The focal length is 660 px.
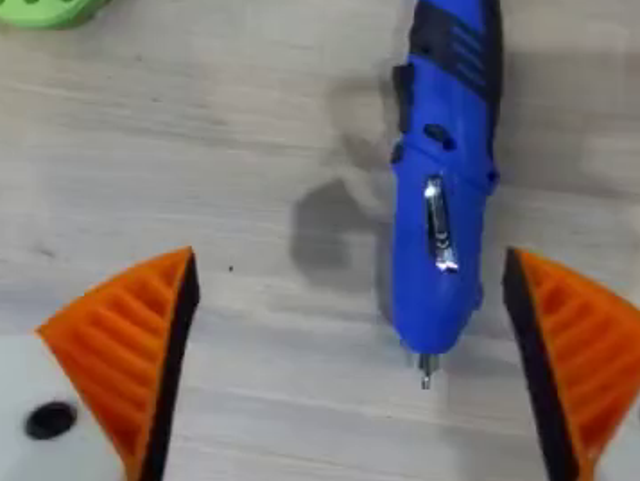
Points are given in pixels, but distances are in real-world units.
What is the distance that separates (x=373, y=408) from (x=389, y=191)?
13.1 cm

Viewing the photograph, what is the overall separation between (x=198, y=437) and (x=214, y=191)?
0.153 meters

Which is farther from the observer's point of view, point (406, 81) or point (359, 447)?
point (359, 447)

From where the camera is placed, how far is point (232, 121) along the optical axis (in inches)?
14.50

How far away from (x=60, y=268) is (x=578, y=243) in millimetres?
300

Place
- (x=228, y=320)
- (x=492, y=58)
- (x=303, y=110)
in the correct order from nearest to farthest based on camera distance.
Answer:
1. (x=492, y=58)
2. (x=303, y=110)
3. (x=228, y=320)

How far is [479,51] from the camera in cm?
31.3

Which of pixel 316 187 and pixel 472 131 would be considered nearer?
pixel 472 131

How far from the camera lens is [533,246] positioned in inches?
14.25

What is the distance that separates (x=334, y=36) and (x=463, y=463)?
0.850ft

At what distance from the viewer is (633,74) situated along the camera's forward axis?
0.340 metres

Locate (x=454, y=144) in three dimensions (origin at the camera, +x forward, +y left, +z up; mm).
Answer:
(319, -66, 47)

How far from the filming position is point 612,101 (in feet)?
1.128

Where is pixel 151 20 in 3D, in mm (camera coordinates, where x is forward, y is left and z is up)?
(364, 92, 120)

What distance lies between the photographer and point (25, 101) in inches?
14.94

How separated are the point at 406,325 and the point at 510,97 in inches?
5.30

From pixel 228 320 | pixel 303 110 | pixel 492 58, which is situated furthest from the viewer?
pixel 228 320

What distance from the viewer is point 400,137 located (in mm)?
333

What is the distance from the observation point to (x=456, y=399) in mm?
383

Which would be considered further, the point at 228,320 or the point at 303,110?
the point at 228,320

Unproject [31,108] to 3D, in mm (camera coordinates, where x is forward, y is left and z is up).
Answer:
(380, 163, 75)

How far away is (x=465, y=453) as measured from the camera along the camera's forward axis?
1.274 ft
